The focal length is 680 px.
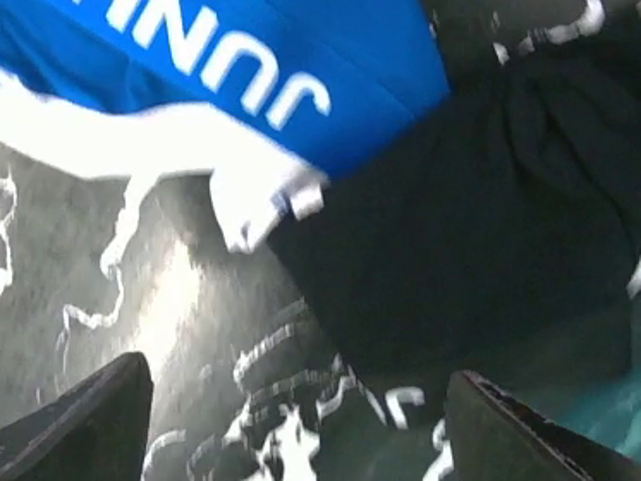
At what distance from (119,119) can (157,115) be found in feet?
0.035

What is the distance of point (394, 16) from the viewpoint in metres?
0.185

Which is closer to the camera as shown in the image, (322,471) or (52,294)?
(52,294)

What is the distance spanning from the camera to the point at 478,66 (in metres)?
0.211

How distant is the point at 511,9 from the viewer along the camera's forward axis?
0.207 meters

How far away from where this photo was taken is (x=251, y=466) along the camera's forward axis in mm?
246

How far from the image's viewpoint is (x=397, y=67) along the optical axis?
191mm

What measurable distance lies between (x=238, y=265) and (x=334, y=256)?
41 millimetres

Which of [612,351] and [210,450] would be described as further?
[210,450]

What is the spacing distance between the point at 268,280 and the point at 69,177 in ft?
0.238

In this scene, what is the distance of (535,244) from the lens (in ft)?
0.656

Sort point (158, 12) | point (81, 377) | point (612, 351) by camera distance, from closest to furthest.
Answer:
1. point (158, 12)
2. point (612, 351)
3. point (81, 377)

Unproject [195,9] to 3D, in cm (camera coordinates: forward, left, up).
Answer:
(17.6, 3.2, 5.9)

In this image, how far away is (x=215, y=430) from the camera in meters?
0.241

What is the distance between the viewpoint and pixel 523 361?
213 mm

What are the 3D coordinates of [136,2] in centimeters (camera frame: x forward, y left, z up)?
(17.5, 4.7, 6.1)

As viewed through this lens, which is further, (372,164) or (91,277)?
(91,277)

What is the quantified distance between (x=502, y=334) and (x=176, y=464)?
129 millimetres

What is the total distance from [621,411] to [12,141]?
0.731 ft

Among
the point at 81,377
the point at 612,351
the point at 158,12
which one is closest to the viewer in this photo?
the point at 158,12

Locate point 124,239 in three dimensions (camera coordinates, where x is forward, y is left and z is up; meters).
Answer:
(0.221, 0.065, 0.000)

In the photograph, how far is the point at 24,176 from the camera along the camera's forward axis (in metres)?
0.215

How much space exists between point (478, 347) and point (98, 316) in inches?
5.00
